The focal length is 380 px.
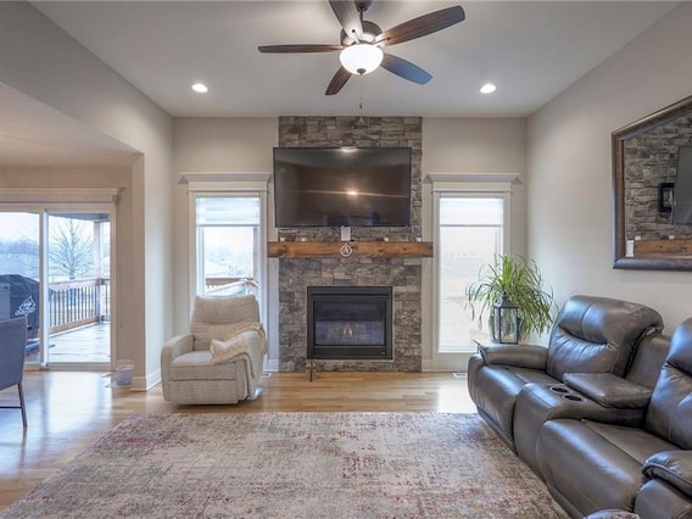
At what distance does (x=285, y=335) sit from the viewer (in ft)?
15.1

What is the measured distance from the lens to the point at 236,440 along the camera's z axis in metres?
2.86

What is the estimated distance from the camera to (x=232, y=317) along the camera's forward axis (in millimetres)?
4056

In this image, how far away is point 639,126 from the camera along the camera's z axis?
2.68 metres

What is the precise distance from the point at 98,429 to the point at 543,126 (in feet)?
16.9

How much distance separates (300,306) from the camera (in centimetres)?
459

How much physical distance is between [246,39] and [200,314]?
8.72 ft

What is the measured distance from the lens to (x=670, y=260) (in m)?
2.41

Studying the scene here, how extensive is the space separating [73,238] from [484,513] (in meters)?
5.27

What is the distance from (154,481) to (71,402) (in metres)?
1.95

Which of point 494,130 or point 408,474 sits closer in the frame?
point 408,474

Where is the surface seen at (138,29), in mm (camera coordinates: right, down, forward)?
(-1513, -1678, 2821)

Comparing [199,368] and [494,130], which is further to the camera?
[494,130]

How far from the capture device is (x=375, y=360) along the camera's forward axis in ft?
14.9

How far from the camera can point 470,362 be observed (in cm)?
318

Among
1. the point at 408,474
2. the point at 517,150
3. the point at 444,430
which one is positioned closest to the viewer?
the point at 408,474

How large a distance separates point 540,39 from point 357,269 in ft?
9.34

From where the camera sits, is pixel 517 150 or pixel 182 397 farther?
pixel 517 150

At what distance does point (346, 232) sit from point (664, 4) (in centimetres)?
320

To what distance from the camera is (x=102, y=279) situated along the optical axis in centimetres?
491

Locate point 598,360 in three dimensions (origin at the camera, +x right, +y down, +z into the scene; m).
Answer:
(1.70, 0.68, 2.47)

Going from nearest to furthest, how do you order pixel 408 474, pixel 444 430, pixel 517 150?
pixel 408 474 → pixel 444 430 → pixel 517 150

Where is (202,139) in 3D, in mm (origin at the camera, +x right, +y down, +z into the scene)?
(-1719, -1448, 4628)
